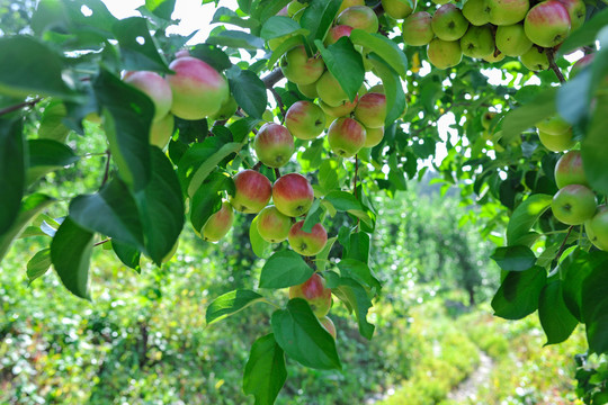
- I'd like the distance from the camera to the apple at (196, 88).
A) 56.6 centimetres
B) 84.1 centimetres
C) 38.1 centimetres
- A
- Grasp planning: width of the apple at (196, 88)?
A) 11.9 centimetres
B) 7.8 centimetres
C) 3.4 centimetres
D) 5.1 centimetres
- D
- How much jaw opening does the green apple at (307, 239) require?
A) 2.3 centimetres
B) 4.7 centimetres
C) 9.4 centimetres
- B
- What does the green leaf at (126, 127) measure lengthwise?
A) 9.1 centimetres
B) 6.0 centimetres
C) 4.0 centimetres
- A
